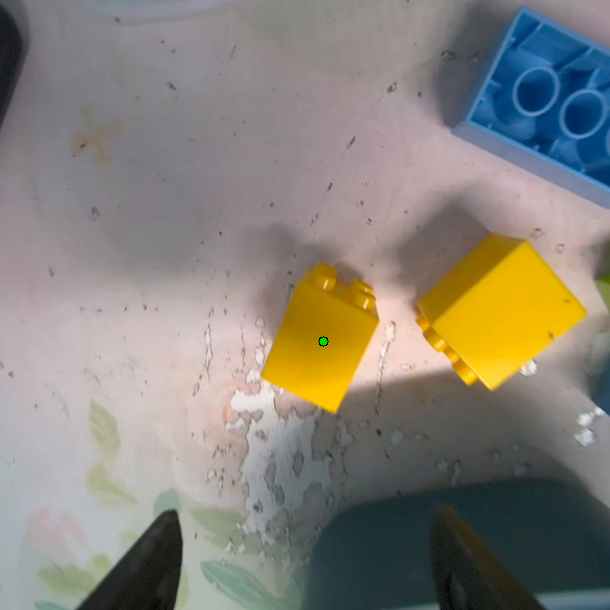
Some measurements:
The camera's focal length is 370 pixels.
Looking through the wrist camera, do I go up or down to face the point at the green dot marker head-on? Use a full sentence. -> Pointing the TCP at the point at the green dot marker means moving it in the image up.
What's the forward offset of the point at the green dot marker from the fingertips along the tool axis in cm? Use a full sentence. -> Ignoring sideways offset, the point at the green dot marker is ahead of the fingertips along the gripper's axis by 5.2 cm.
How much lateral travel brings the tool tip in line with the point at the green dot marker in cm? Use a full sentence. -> I need to move sideways to line up with the point at the green dot marker, and the move is 0.8 cm right.
